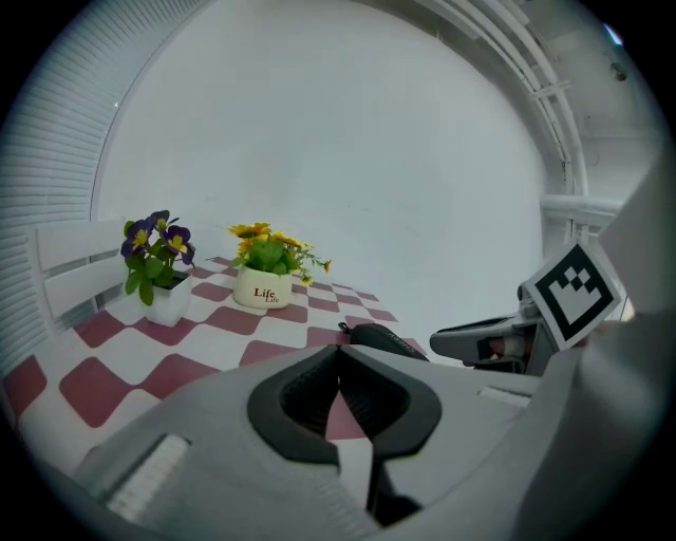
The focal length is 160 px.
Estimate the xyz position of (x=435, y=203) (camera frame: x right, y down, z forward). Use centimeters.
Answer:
(45.1, -30.6, 63.9)

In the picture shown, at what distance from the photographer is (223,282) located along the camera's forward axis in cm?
34.3

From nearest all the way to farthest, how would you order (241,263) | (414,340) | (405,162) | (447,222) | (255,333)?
(255,333) < (241,263) < (414,340) < (405,162) < (447,222)

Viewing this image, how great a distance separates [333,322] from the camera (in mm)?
334

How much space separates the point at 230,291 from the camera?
1.047 ft

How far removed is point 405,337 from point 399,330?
31 millimetres

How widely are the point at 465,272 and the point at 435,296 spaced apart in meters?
0.247

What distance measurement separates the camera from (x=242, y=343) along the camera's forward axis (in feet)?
0.644

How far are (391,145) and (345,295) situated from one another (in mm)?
634

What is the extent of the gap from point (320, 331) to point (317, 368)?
0.733 feet

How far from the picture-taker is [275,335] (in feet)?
0.785

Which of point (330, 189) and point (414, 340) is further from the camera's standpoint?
point (330, 189)

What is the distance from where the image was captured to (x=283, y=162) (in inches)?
19.55

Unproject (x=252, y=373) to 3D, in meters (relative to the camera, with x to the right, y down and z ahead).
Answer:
(-0.042, 0.051, 0.064)

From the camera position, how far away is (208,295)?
0.269m

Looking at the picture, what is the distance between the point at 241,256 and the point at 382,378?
0.337 m

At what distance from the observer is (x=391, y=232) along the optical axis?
63.1cm

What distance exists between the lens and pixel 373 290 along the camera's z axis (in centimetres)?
66.9

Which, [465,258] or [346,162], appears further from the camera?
[465,258]

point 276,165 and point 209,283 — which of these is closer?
point 209,283

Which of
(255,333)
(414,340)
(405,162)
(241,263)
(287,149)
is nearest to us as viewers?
(255,333)

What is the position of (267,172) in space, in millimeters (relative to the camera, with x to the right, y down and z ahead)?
(-253, -349, 496)

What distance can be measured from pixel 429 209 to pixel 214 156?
911 mm
